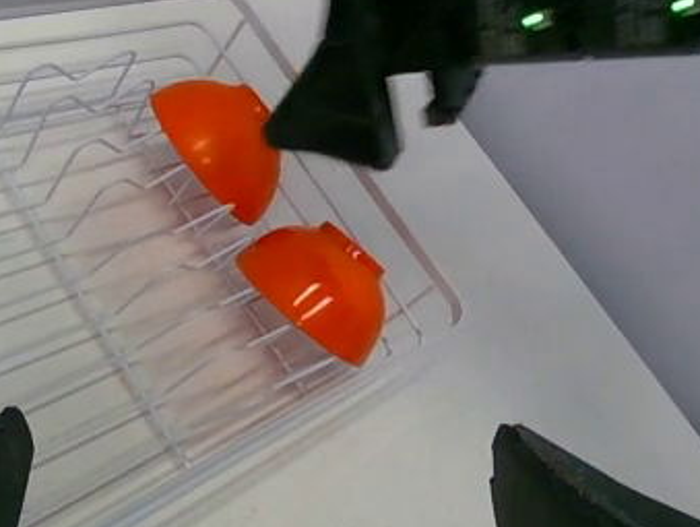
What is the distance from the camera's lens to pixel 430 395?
65.0cm

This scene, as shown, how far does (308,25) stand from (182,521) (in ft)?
1.732

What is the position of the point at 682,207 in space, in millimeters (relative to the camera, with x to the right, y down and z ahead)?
(320, -52, 812)

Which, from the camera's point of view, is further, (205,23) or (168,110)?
(205,23)

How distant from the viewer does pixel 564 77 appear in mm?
846

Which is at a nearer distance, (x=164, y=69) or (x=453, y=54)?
(x=453, y=54)

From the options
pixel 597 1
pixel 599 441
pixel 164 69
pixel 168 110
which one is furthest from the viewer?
pixel 599 441

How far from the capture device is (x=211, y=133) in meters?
0.525

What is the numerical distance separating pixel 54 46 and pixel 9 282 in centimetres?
22.0

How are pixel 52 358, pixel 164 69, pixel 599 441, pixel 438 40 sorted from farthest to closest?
1. pixel 599 441
2. pixel 164 69
3. pixel 52 358
4. pixel 438 40

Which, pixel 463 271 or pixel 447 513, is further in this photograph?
pixel 463 271

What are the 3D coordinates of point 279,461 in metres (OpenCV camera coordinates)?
(-0.048, 0.135, 0.541)

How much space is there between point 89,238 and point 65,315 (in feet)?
0.217

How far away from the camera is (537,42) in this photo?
0.339 metres

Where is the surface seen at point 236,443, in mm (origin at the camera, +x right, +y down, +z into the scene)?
(-76, 120, 529)

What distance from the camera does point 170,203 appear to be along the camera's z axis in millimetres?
609

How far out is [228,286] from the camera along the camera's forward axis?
0.598 meters

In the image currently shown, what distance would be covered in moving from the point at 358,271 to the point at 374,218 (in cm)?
21.5

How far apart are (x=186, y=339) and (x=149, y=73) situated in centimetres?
24.6

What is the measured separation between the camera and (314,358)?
0.604m

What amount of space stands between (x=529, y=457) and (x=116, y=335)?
1.442 feet

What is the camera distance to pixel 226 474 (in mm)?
514

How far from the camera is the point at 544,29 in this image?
33.5 centimetres
